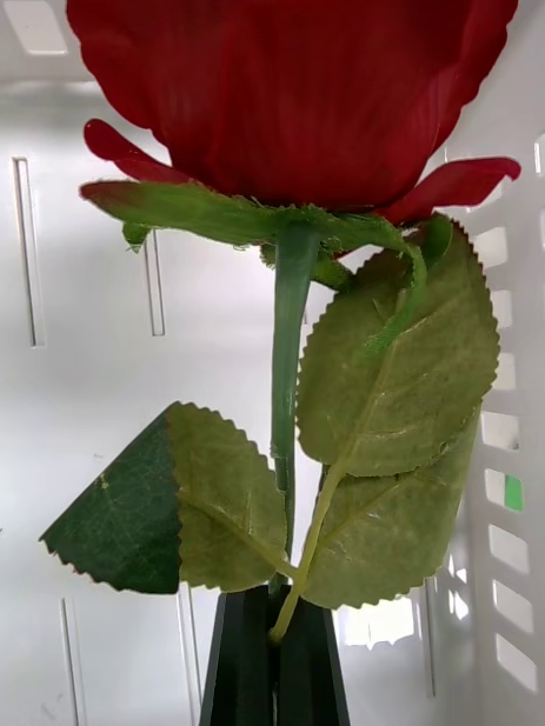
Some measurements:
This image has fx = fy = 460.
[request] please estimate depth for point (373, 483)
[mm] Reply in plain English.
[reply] The camera sees point (373, 483) at a depth of 93 millimeters.
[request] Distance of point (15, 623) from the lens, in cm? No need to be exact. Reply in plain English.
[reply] From the lens, point (15, 623) is about 18 centimeters away.
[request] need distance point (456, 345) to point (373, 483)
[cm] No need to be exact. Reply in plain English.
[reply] Point (456, 345) and point (373, 483) sit about 3 centimeters from each other.
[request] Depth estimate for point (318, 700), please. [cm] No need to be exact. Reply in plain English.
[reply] The estimated depth of point (318, 700) from the camera is 8 centimeters.
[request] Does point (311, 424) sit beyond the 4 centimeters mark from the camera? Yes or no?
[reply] yes
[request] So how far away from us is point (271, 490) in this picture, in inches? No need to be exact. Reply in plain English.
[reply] Point (271, 490) sits 4 inches from the camera.
